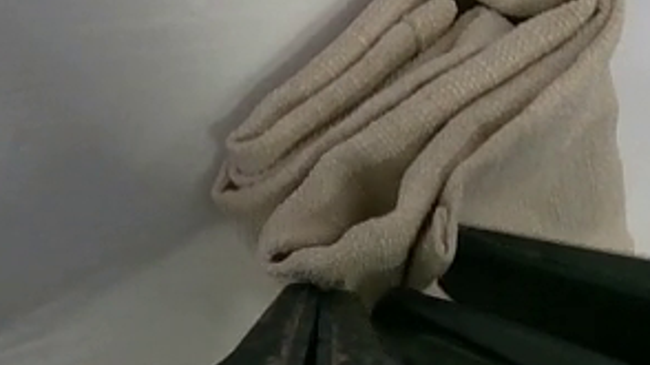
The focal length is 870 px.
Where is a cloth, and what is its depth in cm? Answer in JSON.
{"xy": [458, 107], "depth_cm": 15.1}
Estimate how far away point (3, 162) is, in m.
0.131
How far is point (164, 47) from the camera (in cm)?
14.3
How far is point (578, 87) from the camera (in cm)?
15.7
